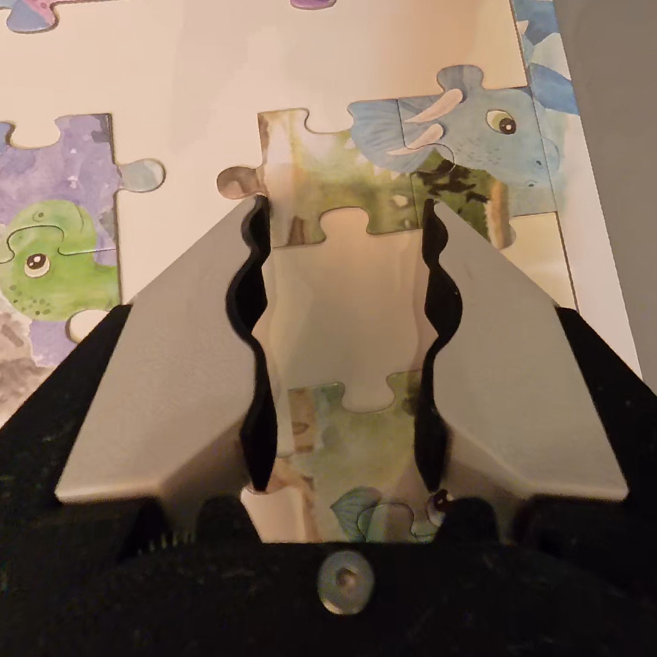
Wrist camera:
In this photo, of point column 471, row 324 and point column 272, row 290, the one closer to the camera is point column 471, row 324.
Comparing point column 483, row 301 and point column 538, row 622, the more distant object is point column 483, row 301.
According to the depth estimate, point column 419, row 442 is 5.7 in from the camera.
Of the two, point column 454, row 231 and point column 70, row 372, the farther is point column 454, row 231.
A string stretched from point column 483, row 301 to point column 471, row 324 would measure 0.3 in.
